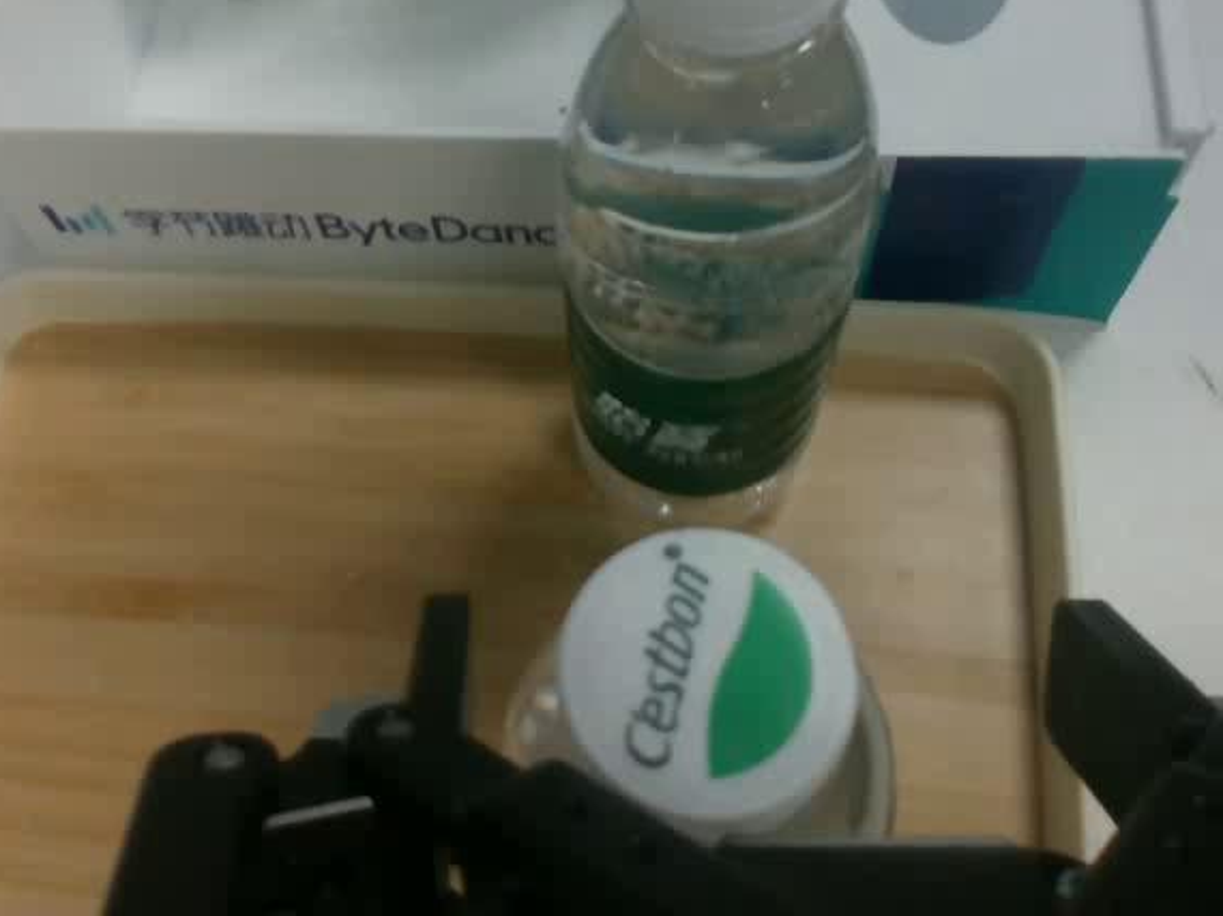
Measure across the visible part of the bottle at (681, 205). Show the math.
Actual size ≈ 5.9 cm
Opposite edges: (561, 205), (872, 205)
Apparent size = 872 - 561 = 311 px
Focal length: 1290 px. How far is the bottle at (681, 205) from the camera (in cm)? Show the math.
Distance from the camera = focal length * actual size / apparent size = 1290 * 5.9 / 311 = 24.5 cm
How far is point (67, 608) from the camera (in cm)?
34.6
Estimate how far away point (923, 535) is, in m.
0.338
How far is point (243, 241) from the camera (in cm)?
36.1
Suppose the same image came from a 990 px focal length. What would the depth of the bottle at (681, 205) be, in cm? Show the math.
Distance from the camera = focal length * actual size / apparent size = 990 * 5.9 / 311 = 18.8 cm
